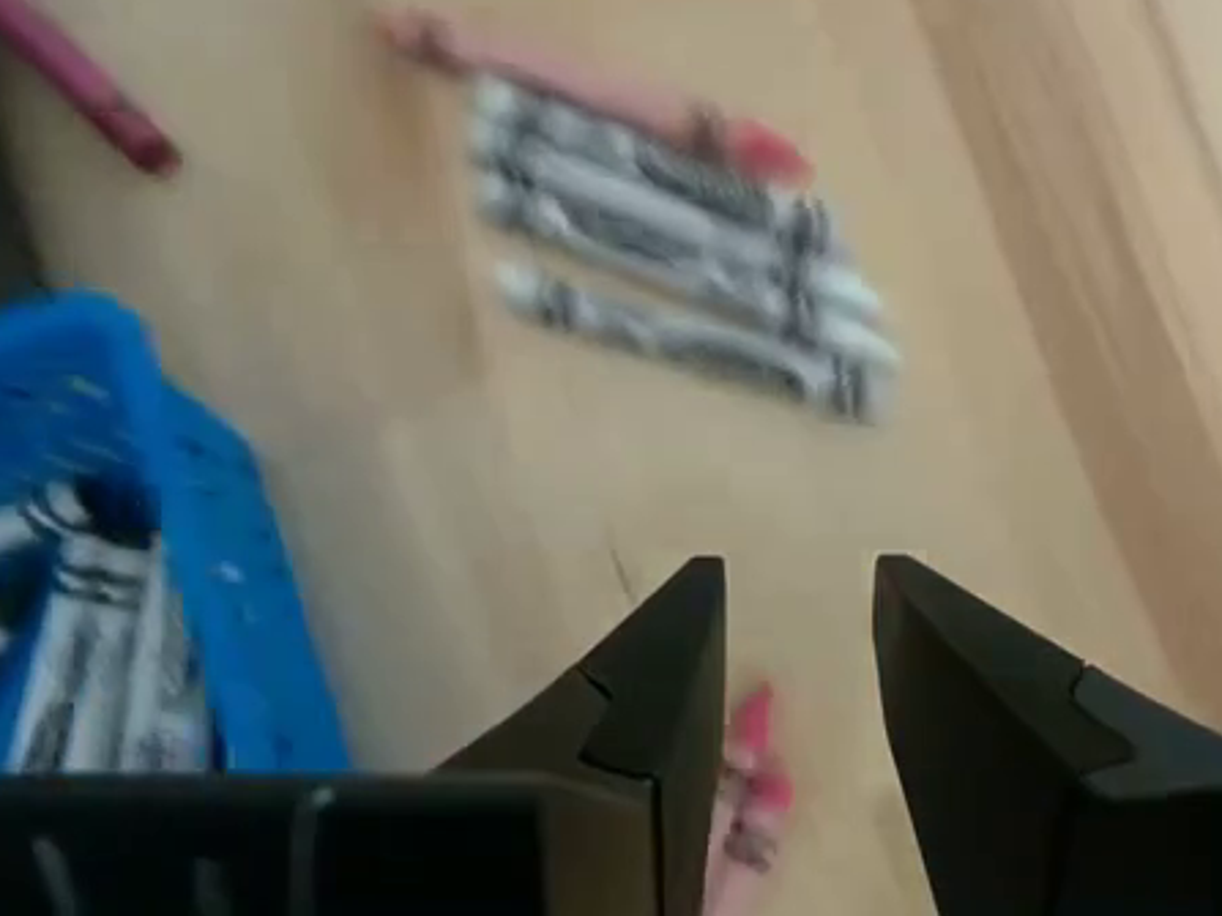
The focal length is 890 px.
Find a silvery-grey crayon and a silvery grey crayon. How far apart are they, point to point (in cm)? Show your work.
Silvery-grey crayon: at (714, 348), depth ≈ 17.7 cm
Silvery grey crayon: at (758, 206), depth ≈ 18.0 cm
Gap across the image ≈ 3.1 cm
Depth gap = 18.0 − 17.7 = 0.3 cm
Total distance = √(gap across the image² + depth gap²) = √(3.1² + 0.3²) = 3.1 cm
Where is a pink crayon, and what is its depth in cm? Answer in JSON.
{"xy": [750, 849], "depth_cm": 16.3}
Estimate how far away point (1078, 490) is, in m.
0.181
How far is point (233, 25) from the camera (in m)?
0.190
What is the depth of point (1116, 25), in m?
0.194
